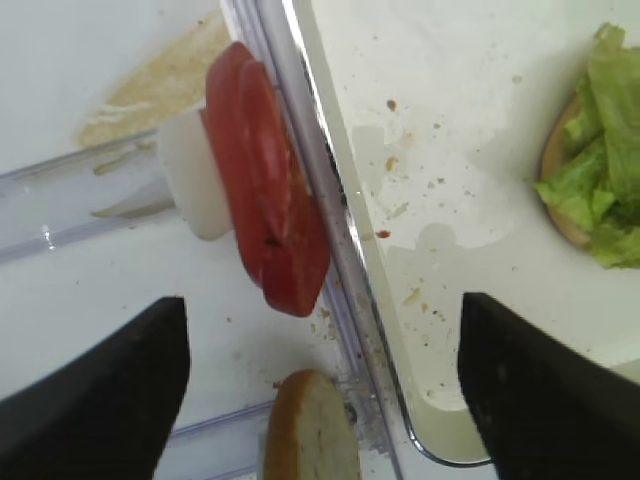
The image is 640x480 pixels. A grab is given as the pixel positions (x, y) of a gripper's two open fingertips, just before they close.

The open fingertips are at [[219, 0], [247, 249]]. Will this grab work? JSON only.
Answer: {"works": false, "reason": "finger_hits_object"}

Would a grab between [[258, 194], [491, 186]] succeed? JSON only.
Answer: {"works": false, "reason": "finger_hits_object"}

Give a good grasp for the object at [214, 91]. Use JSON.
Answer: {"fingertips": [[171, 214], [333, 162]]}

